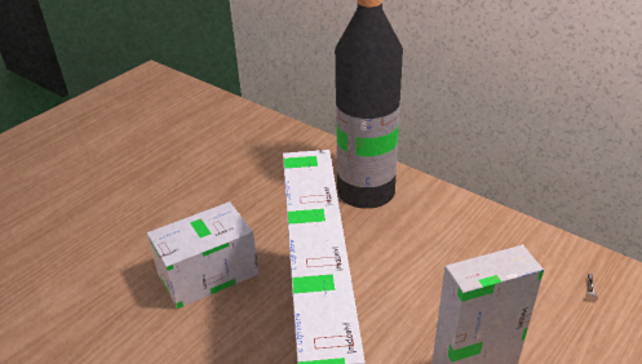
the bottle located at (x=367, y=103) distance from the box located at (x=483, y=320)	0.338 meters
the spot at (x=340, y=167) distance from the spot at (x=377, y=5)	0.241 meters
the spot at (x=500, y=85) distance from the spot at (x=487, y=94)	0.033 meters
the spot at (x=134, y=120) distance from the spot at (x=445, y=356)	0.744 meters
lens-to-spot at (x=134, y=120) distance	1.163 meters
